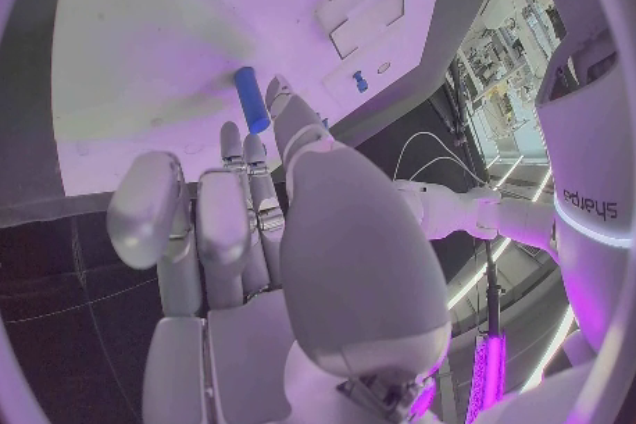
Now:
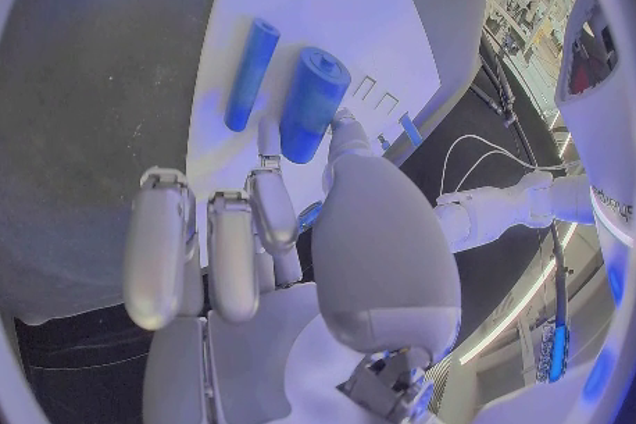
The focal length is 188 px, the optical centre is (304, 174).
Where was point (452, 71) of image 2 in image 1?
[431, 57]
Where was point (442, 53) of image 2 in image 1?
[437, 20]
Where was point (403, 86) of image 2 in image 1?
[400, 21]
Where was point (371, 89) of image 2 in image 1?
out of view
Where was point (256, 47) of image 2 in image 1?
moved
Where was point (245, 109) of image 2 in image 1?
moved
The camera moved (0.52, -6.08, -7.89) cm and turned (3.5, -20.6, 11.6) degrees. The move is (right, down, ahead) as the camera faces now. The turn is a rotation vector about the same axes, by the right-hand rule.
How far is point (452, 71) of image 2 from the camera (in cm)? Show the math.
In image 1: (431, 57)
Lens distortion: too large to triangulate
Estimated depth ≈ 28.5 cm
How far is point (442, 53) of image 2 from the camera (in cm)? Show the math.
In image 1: (437, 20)
Lens distortion: too large to triangulate
Estimated depth ≈ 20.8 cm
